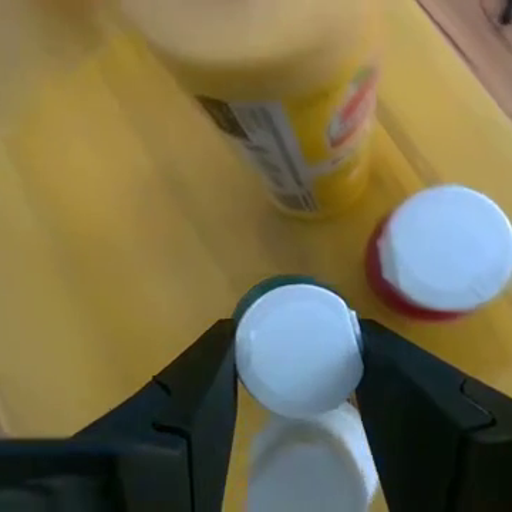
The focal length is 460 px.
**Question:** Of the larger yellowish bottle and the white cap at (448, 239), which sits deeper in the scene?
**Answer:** the white cap

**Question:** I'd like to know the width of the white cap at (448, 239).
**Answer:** 0.028 m

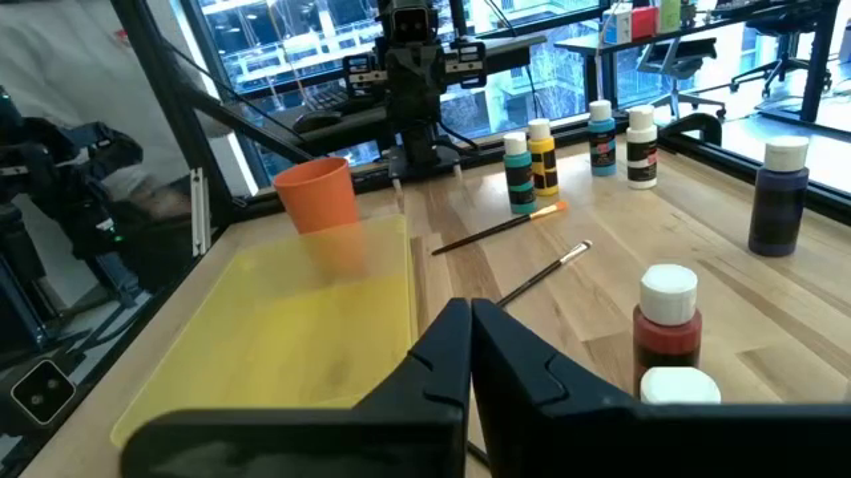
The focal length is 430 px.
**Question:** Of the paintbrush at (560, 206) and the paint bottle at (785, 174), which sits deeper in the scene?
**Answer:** the paintbrush

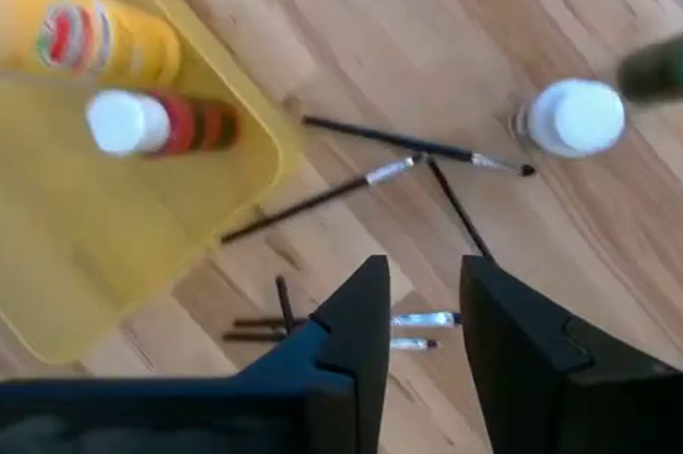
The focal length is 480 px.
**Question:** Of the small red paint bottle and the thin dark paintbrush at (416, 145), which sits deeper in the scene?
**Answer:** the thin dark paintbrush

